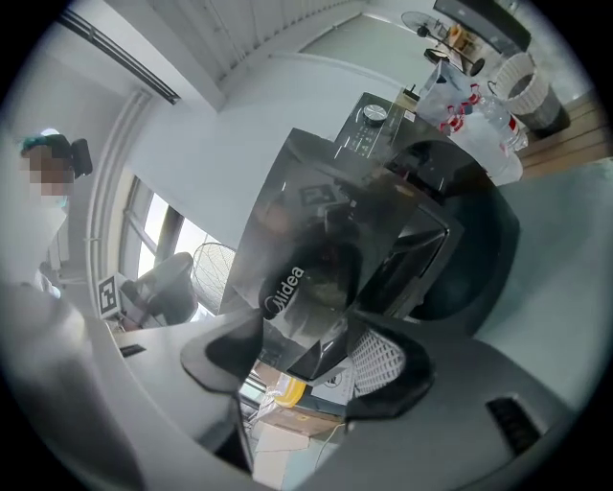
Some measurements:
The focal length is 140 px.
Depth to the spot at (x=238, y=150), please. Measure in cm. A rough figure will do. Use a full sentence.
The range from the camera to the spot at (x=238, y=150) is 114 cm.
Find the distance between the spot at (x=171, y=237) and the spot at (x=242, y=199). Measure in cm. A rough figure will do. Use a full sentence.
The straight-line distance between the spot at (x=171, y=237) and the spot at (x=242, y=199) is 147 cm.
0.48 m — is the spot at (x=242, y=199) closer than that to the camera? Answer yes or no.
no
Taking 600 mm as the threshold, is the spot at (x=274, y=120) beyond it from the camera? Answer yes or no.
yes
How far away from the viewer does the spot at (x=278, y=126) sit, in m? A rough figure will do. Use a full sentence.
Relative to the camera, the spot at (x=278, y=126) sits at a depth of 1.09 m.
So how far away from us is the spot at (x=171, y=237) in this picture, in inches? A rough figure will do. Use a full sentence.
In camera coordinates, the spot at (x=171, y=237) has a depth of 64 in.
